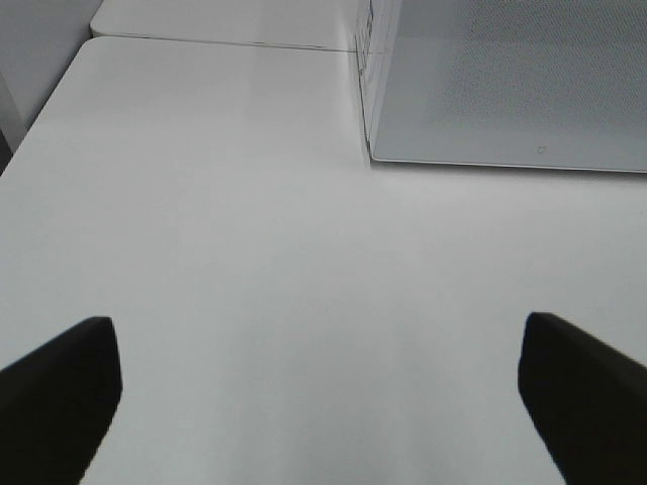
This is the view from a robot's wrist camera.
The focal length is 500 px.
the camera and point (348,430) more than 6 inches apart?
yes

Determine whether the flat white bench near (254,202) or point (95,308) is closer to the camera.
point (95,308)

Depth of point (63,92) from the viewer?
about 21.4 inches

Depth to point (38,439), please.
about 3.5 inches

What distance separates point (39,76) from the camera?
about 21.0 inches

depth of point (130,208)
about 17.1 inches

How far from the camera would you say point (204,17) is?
about 26.4 inches

